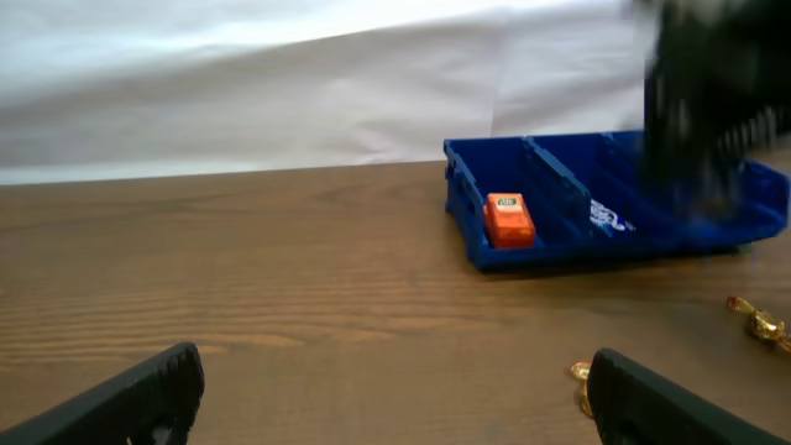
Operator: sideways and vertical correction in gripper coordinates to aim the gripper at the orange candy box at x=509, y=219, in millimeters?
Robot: Right by 100 mm, down by 95 mm
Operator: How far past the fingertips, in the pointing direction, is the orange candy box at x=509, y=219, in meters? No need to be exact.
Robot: Approx. 0.28 m
